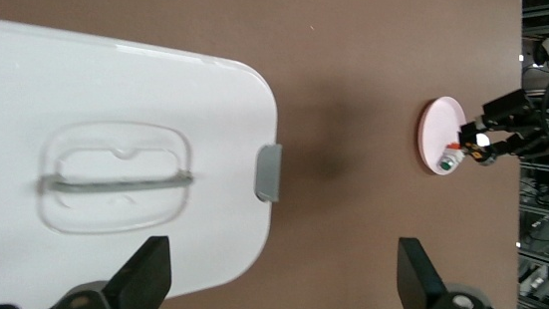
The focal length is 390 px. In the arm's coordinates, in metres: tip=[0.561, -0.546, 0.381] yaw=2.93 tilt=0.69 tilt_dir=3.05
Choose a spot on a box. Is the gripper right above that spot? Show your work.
Box: at (117, 168)
Going straight down, the gripper lands at: (134, 183)
Error right in the image: about -0.013 m
Error up in the image: about 0.014 m
Image right, in the arm's axes = (cos(yaw), sin(yaw)) = (cos(2.93), sin(2.93)) = (-0.978, 0.210)
Image up, in the arm's axes = (-sin(yaw), cos(yaw)) = (-0.210, -0.978)
Move = error right * image right + error up * image up = -0.013 * (-0.978, 0.210) + 0.014 * (-0.210, -0.978) = (0.010, -0.016) m
Target = tip + move = (0.561, -0.546) + (0.010, -0.016) = (0.571, -0.562) m
Distance to move = sqrt(0.010^2 + (-0.016)^2) = 0.019 m
Lined up (within 0.02 m)? 0.019 < 0.02, so yes
